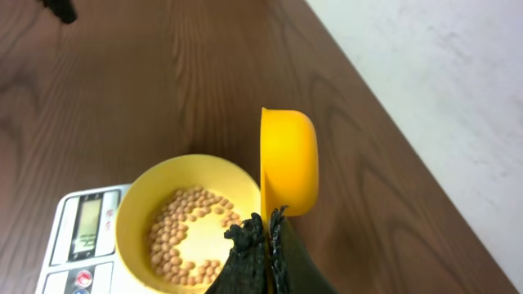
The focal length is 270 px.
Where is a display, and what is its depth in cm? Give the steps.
Position in the image: (90, 213)
Edges: (83, 250), (91, 200)
Span in the image = √((91 - 83)² + (250 - 200)²) = 51 px
True span ≈ 5.1 cm
Distance from the camera = focal length · true span / span in the image = 270 · 5.1 / 51 = 27.0 cm
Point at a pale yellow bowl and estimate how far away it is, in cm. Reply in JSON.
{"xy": [188, 171], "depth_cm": 26.0}
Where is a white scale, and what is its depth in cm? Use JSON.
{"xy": [82, 266], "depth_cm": 23.7}
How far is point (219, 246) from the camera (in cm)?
24.4
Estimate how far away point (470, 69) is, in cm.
33.4
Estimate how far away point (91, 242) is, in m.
0.25
